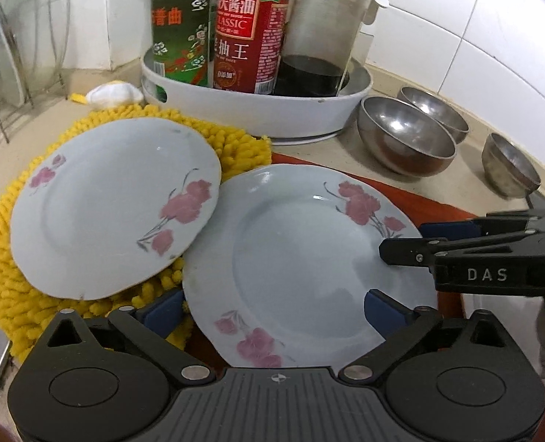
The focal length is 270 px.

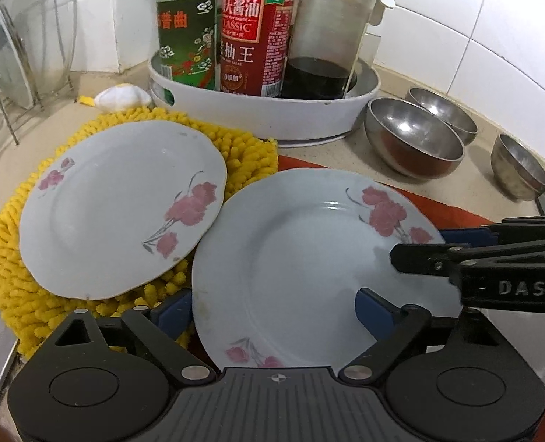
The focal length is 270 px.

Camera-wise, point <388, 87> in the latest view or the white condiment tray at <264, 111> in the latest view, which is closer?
white condiment tray at <264, 111> in the latest view
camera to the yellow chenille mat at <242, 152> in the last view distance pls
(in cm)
22.5
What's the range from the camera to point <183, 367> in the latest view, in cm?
6.2
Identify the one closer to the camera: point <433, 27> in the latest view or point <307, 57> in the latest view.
point <307, 57> in the latest view
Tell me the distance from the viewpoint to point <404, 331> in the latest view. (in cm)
7.6
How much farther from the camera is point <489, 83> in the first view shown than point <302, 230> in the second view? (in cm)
14.7
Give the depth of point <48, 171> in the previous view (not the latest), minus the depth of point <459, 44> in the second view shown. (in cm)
-13.4
